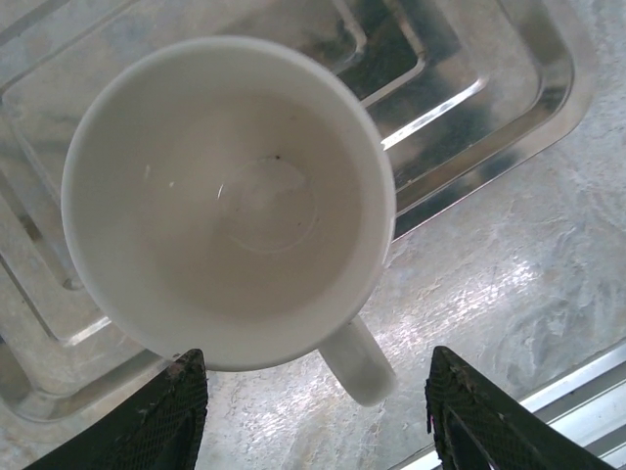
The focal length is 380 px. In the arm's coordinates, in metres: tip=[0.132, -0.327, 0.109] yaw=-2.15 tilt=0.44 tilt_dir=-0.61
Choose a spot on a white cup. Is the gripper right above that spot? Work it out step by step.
White cup: pixel (229, 196)
Spot straight below the gripper: (317, 366)
Error right in the image ≈ -0.039 m
Error up in the image ≈ 0.049 m
Image right, in the arm's axes = (cos(yaw), sin(yaw)) = (cos(-2.15), sin(-2.15)) = (-0.547, -0.837)
Image up, in the arm's axes = (-sin(yaw), cos(yaw)) = (0.837, -0.547)
Move = error right · image right + error up · image up = -0.039 · (-0.547, -0.837) + 0.049 · (0.837, -0.547) = (0.062, 0.006) m
New position = tip + move = (0.132, -0.327) + (0.062, 0.006) = (0.194, -0.321) m
Distance to move = √(0.062² + 0.006²) = 0.062 m
Lined up (within 0.02 m)? 0.062 ≥ 0.02, so no
